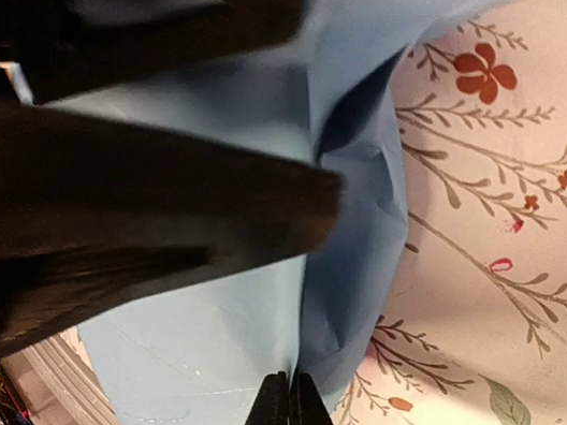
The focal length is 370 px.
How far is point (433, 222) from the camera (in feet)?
0.28

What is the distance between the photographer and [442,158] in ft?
0.27

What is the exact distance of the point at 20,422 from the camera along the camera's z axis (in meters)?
2.31

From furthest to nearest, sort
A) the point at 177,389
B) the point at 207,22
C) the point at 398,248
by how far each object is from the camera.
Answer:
the point at 177,389
the point at 398,248
the point at 207,22

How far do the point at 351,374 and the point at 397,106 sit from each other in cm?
8.0

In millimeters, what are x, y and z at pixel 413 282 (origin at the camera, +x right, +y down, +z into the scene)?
(35, 19, 93)

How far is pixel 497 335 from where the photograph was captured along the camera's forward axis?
83mm

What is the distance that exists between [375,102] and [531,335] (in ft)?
0.24

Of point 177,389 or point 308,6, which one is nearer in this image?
point 308,6

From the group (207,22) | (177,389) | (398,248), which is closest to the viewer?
(207,22)

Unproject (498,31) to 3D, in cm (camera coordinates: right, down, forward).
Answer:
(4.9, -4.1, 6.6)

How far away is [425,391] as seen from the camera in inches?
3.87

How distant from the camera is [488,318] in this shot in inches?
3.31

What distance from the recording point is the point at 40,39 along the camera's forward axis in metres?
0.07

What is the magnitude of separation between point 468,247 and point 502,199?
1.5 centimetres

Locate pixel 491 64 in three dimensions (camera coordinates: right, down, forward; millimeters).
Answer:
(48, -33, 70)

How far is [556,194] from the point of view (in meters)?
0.07

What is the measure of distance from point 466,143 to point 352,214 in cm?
3.2

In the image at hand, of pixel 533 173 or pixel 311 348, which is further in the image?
pixel 311 348

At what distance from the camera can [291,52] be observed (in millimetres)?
78
